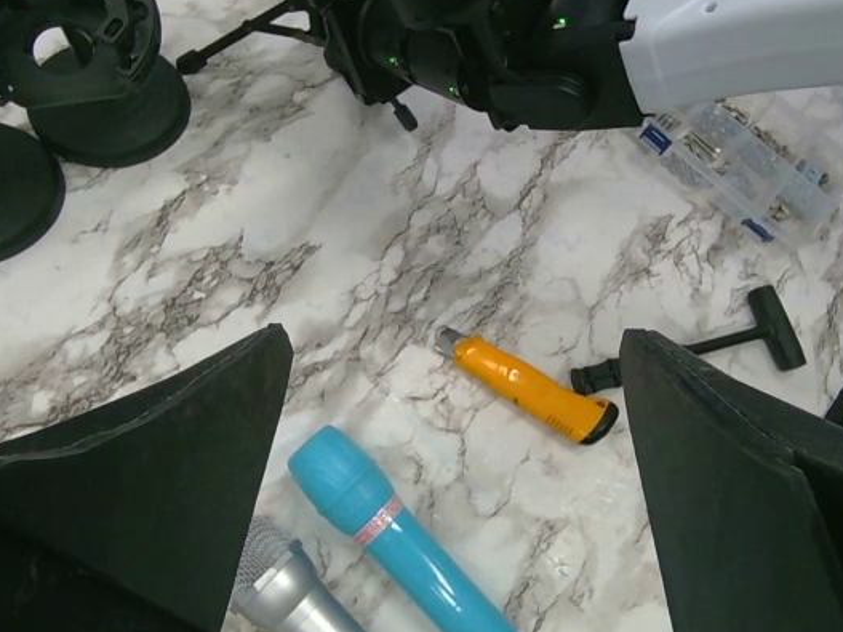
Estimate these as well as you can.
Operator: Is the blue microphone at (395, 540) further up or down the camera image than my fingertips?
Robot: Down
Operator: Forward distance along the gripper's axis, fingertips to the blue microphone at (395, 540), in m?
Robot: 0.034 metres
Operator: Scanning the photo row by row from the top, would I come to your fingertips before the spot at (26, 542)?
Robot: Yes
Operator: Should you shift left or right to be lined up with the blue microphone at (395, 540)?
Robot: Left
